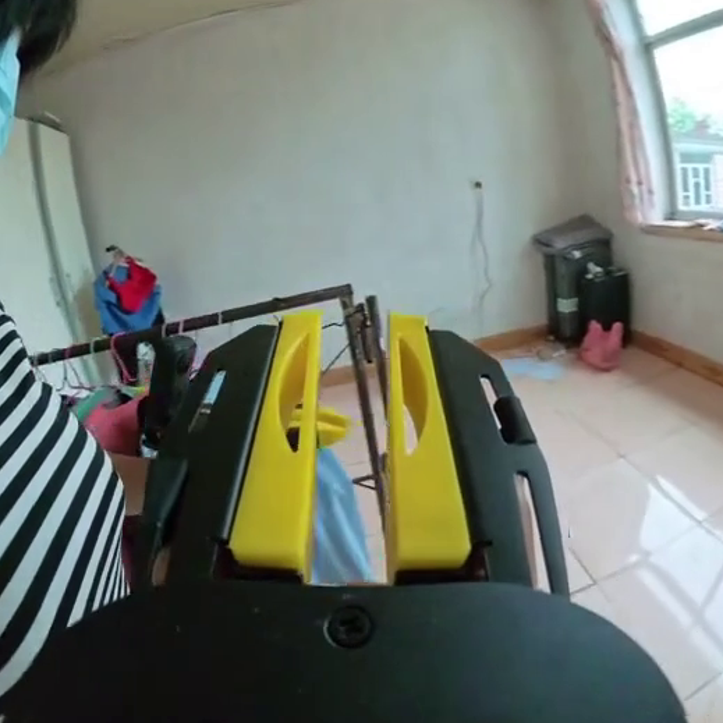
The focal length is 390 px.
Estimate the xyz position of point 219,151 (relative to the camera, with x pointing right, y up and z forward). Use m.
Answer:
(-0.903, 1.317, 2.151)

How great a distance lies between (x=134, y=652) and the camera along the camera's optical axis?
1.62 inches

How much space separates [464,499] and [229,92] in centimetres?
273.5

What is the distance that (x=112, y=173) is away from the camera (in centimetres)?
210.8

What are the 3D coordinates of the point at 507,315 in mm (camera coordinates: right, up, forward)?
(1069, 323, 2732)

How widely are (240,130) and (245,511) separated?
103.58 inches

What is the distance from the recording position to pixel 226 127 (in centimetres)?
210.3

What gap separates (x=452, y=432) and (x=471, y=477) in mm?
11

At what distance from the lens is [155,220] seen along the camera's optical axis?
225.2cm

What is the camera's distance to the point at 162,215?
2246mm

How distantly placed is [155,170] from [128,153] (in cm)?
24.0

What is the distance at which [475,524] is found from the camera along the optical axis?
2.62 inches

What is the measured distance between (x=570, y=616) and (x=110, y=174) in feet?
9.732

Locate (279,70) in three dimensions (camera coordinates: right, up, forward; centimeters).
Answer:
(-51.6, 181.9, 200.6)

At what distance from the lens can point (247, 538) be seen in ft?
0.209

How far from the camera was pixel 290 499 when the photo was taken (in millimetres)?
70

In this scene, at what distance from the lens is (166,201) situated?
2218mm

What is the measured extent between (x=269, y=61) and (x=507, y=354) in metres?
2.542
